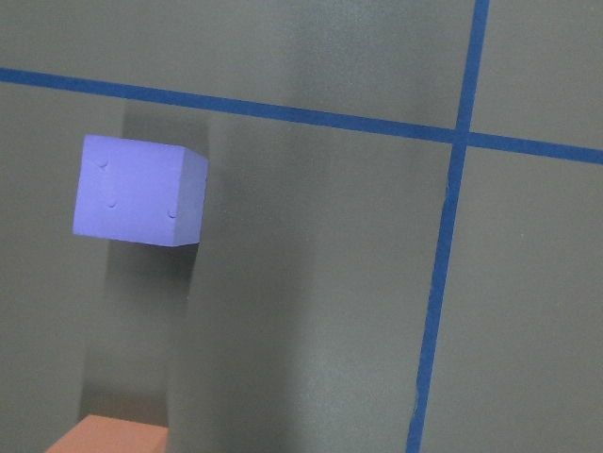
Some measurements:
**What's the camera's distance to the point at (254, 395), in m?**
roughly 0.318 meters

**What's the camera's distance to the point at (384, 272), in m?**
roughly 0.315 meters

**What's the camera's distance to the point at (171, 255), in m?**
roughly 0.318 meters

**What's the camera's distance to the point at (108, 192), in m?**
roughly 0.257 meters

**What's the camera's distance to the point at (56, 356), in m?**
roughly 0.320 meters

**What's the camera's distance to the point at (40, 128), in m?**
roughly 0.318 meters

